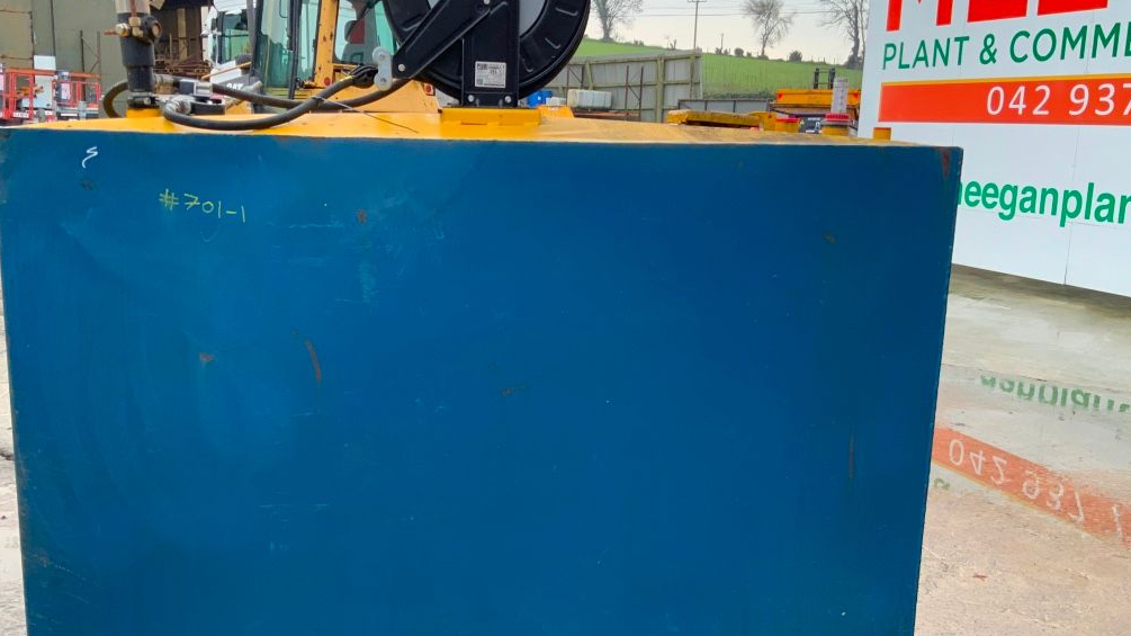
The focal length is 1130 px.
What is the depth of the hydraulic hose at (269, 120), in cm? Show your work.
Opposite edges: (162, 103), (344, 89)
Physical span ≈ 37.4 cm
Span in pixels = √((344 − 162)² + (103 − 89)²) = 183 px
Distance = focal length × physical span / span in pixels = 1130 × 37.4 / 183 = 230.9 cm
